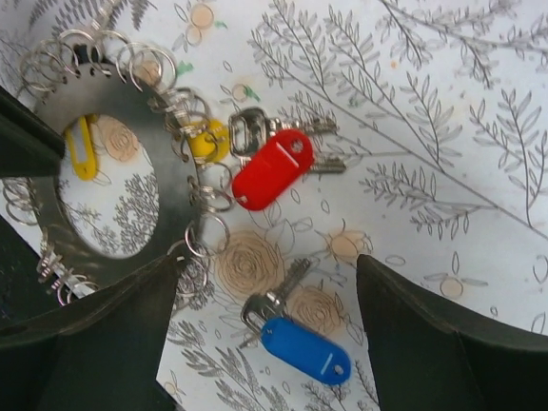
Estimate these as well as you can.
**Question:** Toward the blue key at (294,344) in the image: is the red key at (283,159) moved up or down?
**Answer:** down

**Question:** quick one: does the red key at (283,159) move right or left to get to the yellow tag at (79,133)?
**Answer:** left

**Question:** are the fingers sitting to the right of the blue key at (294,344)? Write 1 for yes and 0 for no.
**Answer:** 0

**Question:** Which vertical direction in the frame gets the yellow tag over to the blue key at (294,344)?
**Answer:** down

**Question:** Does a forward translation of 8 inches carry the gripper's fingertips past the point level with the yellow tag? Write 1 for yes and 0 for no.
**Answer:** 1

